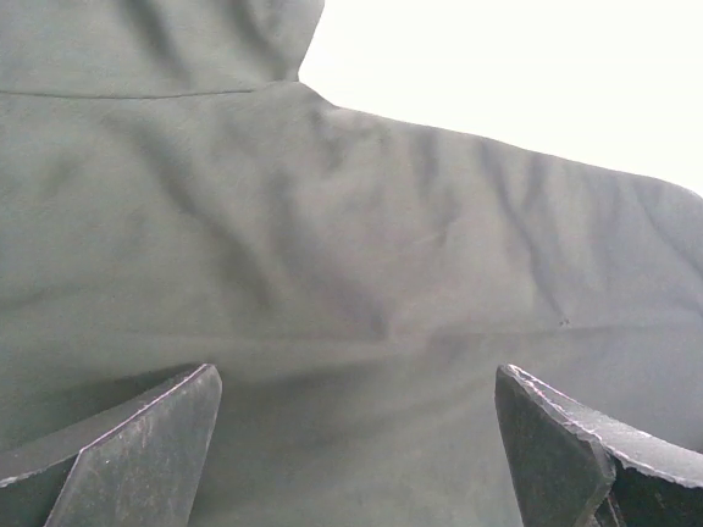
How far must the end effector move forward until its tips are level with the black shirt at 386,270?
Looks like 0.060 m.
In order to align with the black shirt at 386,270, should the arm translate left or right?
The black shirt at 386,270? right.
